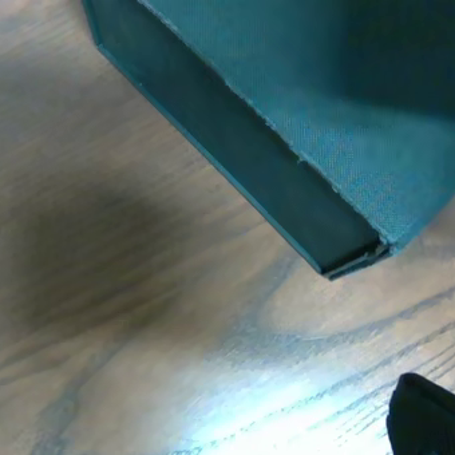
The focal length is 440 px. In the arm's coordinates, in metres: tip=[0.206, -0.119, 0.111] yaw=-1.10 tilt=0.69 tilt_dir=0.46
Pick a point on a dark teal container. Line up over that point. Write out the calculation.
Dark teal container: at (347, 101)
Where the gripper would land: (180, 368)
Error right in the image ≈ 0.054 m
Error up in the image ≈ 0.090 m
Image right, in the arm's axes = (cos(yaw), sin(yaw)) = (cos(-1.10), sin(-1.10)) = (0.454, -0.891)
Image up, in the arm's axes = (-sin(yaw), cos(yaw)) = (0.891, 0.454)
Move = error right * image right + error up * image up = 0.054 * (0.454, -0.891) + 0.090 * (0.891, 0.454) = (0.105, -0.007) m
Target = tip + move = (0.206, -0.119) + (0.105, -0.007) = (0.311, -0.126) m
Distance to move = sqrt(0.105^2 + (-0.007)^2) = 0.105 m
Lined up before moving (within 0.02 m)? 0.105 >= 0.02, so no
